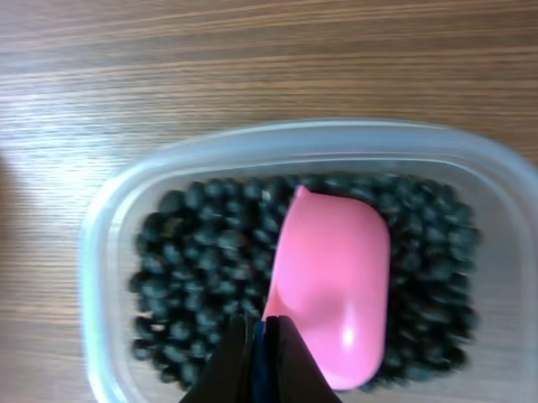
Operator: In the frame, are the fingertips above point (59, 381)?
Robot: Yes
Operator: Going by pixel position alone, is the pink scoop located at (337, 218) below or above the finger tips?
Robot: Above
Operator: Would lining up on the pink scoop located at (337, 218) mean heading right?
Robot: Yes
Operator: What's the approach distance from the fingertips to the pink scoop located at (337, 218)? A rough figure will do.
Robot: 5 cm
